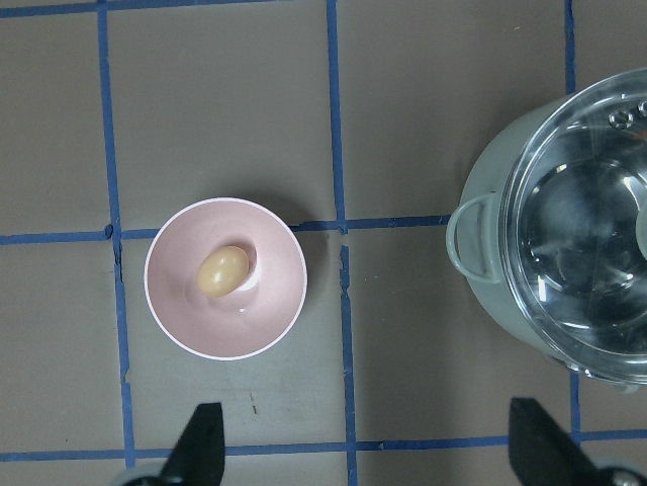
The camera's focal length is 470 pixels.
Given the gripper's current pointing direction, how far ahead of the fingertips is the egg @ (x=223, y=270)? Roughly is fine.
The egg @ (x=223, y=270): 0.30 metres.

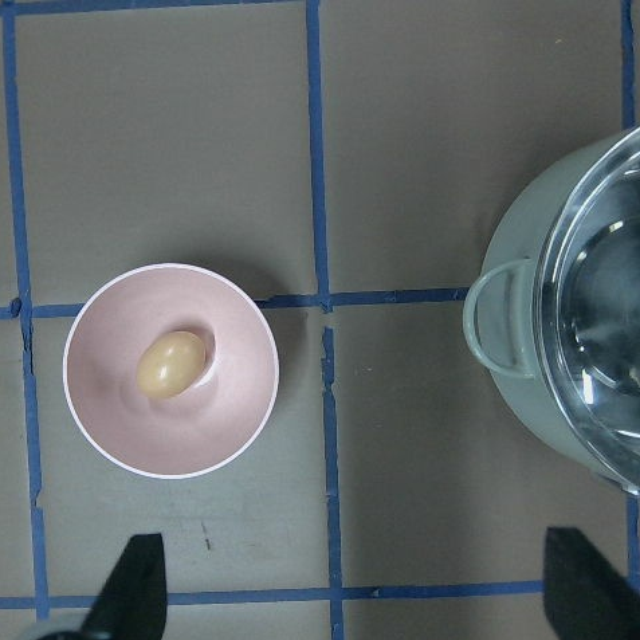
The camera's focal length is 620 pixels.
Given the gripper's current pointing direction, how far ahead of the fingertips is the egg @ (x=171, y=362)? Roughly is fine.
The egg @ (x=171, y=362): 0.30 metres.

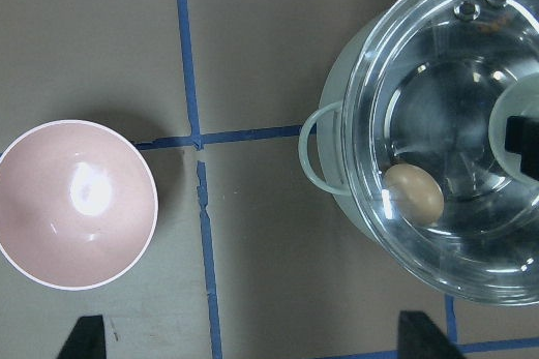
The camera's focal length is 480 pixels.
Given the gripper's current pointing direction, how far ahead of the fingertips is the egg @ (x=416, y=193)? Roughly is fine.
The egg @ (x=416, y=193): 0.24 metres.

